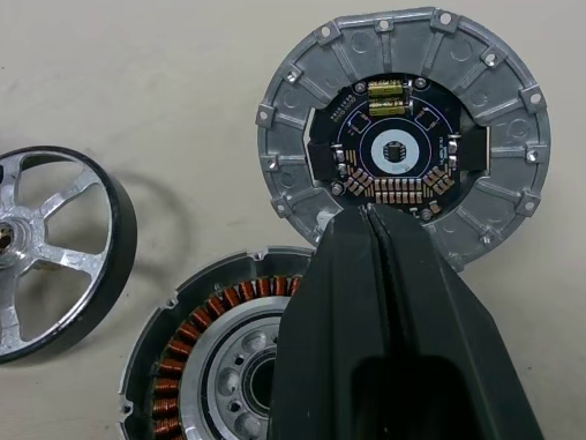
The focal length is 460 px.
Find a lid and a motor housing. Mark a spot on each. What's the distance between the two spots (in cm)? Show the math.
Lid: at (406, 140), depth ~ 14.6 cm
Motor housing: at (209, 358), depth ~ 14.9 cm
Difference across the image ~ 9.6 cm
Depth difference = 14.9 - 14.6 = 0.3 cm
Distance = sqrt(difference across the image**2 + depth difference**2) = sqrt(9.6**2 + 0.3**2) = 9.6 cm
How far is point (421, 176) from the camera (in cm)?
15.0
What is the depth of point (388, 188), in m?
0.153
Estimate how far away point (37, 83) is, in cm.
25.7
